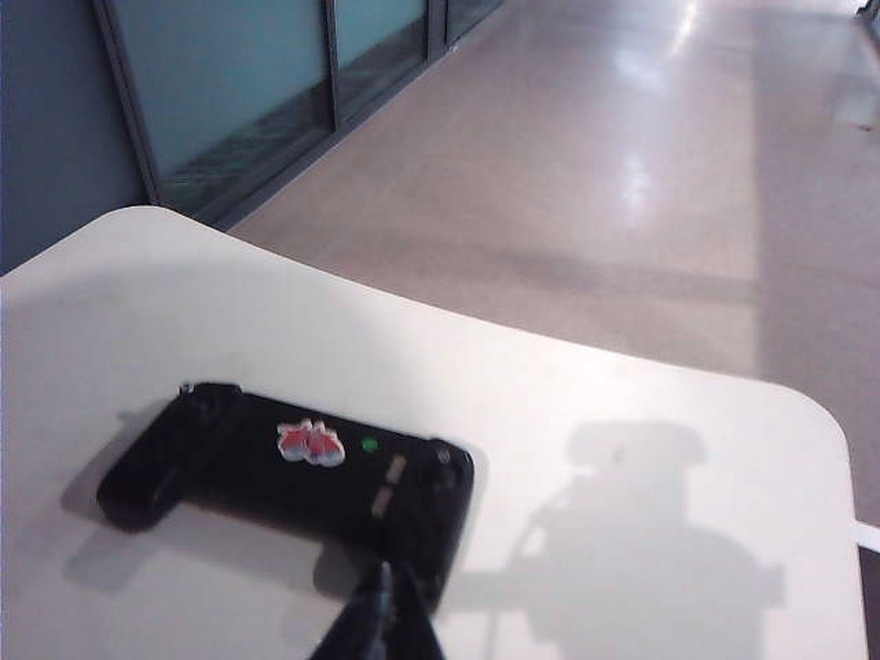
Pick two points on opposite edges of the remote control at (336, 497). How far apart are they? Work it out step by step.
Physical span ≈ 21.2 cm
Endpoints: (132, 445), (461, 529)
Span in the image = √((461 - 132)² + (529 - 445)²) = 340 px
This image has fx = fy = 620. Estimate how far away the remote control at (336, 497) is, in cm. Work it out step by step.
Distance from the camera = focal length × physical span / span in the image = 620 × 21.2 / 340 = 38.7 cm
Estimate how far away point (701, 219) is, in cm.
219.9
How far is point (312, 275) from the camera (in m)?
0.603
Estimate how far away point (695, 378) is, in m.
0.523
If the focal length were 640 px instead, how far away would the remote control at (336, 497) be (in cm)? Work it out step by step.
Distance from the camera = focal length × physical span / span in the image = 640 × 21.2 / 340 = 39.9 cm
